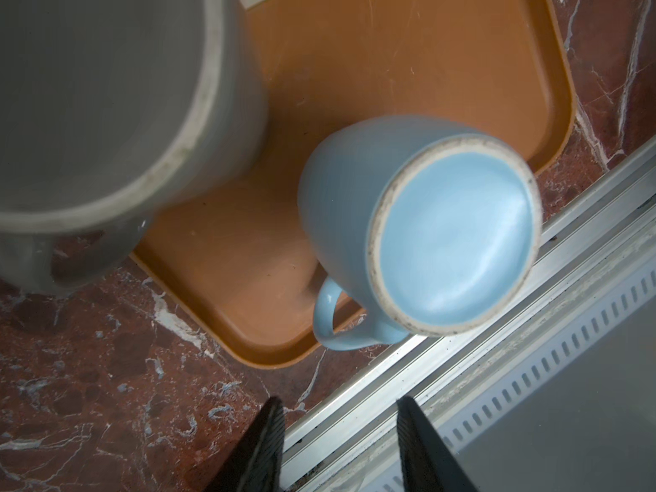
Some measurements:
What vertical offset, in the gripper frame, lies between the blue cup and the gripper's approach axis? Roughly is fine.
Up by 0.06 m
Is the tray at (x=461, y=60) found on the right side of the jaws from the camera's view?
Yes
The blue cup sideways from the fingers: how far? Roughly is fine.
Right by 0.02 m
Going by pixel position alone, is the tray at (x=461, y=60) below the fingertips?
No
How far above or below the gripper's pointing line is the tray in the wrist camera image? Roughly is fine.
Up by 0.11 m
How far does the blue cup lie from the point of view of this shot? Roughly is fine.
0.08 m
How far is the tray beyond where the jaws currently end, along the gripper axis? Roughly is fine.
0.14 m
